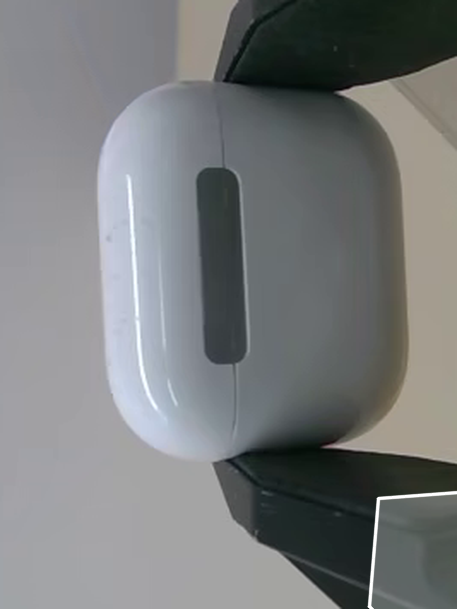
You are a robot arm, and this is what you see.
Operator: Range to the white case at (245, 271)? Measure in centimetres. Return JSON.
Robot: {"estimate_cm": 8.6}
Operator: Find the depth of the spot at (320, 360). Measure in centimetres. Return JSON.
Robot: {"estimate_cm": 8.8}
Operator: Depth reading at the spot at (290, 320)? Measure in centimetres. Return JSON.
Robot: {"estimate_cm": 8.7}
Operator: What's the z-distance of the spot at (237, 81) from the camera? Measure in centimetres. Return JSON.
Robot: {"estimate_cm": 9.1}
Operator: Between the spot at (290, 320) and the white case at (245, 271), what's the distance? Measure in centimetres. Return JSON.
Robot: {"estimate_cm": 0.9}
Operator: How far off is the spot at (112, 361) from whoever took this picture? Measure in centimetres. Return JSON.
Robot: {"estimate_cm": 8.8}
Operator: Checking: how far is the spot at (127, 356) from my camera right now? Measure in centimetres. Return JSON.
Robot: {"estimate_cm": 8.6}
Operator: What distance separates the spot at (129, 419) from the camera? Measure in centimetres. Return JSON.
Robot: {"estimate_cm": 8.8}
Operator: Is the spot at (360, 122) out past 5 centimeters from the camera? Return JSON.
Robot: {"estimate": true}
